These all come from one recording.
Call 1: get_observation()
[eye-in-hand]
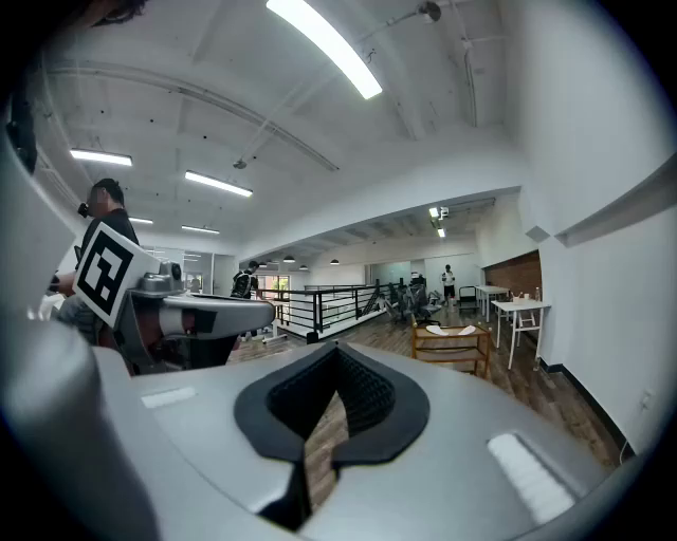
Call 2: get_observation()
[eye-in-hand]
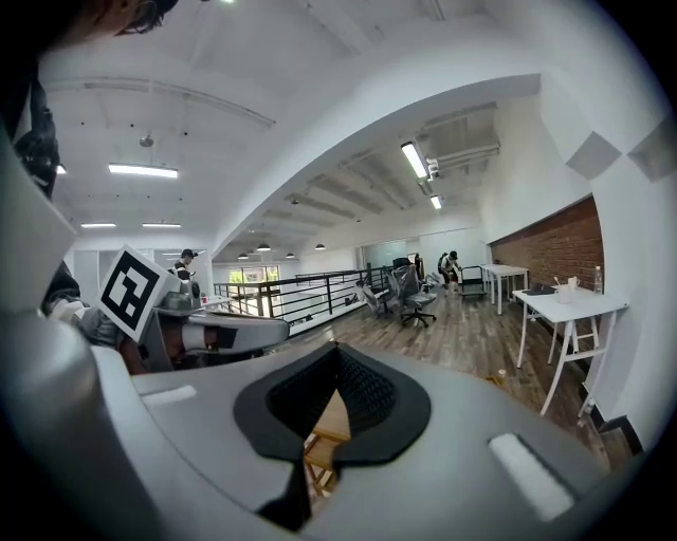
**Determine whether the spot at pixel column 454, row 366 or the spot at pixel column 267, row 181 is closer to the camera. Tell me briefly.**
The closer one is the spot at pixel column 454, row 366.

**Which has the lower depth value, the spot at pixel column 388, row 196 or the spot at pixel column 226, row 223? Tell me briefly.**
It's the spot at pixel column 226, row 223.

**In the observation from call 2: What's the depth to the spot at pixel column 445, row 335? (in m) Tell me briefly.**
I'd estimate 1.94 m.

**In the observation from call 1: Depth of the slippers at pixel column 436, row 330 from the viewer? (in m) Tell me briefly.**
It's 1.26 m away.

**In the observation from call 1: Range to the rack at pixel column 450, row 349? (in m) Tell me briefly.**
Around 1.30 m.

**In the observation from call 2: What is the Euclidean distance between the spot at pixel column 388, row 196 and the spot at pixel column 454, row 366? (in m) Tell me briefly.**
Close to 4.80 m.

